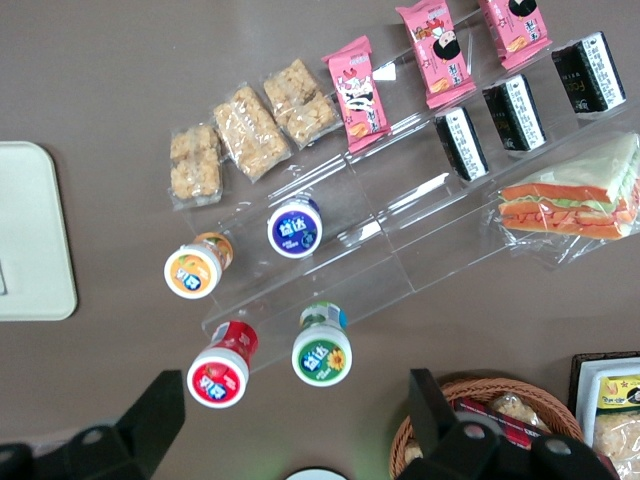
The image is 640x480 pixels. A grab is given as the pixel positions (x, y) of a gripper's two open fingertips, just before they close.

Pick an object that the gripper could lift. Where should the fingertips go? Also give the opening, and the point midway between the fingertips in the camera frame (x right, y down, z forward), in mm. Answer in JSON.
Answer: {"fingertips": [[175, 240], [223, 290]], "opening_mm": 75, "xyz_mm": [-136, 28, 422]}

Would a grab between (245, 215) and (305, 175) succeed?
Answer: No

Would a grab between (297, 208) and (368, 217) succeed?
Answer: No

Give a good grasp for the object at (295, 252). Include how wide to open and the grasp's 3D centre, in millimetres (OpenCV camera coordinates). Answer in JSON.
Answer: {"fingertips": [[264, 210], [329, 239]], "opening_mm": 76, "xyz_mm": [-29, -16, 413]}

